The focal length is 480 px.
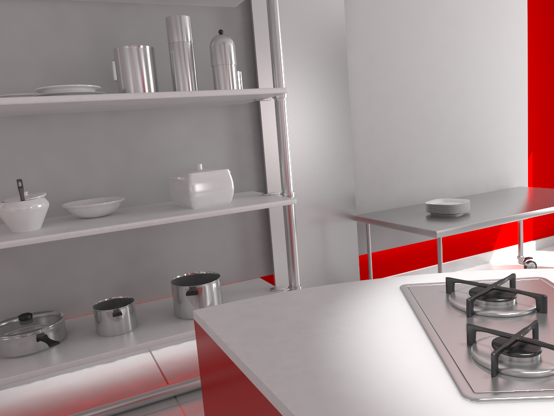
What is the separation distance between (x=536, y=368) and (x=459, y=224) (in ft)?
6.55

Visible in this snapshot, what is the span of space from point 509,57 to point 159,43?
261 centimetres

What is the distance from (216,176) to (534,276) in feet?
4.89

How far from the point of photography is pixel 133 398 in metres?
2.26

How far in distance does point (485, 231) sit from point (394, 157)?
1426 millimetres

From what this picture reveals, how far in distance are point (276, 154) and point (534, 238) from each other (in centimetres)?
292

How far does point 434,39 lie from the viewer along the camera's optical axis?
10.7 feet

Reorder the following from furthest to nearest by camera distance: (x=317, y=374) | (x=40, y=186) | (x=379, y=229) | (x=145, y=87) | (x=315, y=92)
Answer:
(x=379, y=229), (x=315, y=92), (x=40, y=186), (x=145, y=87), (x=317, y=374)

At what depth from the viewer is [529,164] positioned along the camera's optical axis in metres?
4.25

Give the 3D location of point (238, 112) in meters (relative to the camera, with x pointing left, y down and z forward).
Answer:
(0.21, -0.53, 2.70)

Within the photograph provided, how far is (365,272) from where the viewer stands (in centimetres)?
357

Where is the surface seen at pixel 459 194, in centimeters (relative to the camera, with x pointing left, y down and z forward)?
(-133, -10, 350)

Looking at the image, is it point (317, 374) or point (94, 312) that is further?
point (94, 312)

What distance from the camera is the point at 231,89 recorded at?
213 centimetres

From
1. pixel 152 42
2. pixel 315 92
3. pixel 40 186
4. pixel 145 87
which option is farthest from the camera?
pixel 315 92

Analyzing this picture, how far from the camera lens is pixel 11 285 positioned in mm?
2282

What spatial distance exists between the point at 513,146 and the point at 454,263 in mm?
1024

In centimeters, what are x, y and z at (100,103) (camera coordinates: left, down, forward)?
(71, -42, 193)

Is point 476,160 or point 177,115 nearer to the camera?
point 177,115

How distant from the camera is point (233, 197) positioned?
8.17ft

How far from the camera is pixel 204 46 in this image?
2.57m

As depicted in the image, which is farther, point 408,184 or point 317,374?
point 408,184

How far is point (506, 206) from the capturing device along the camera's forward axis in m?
2.92
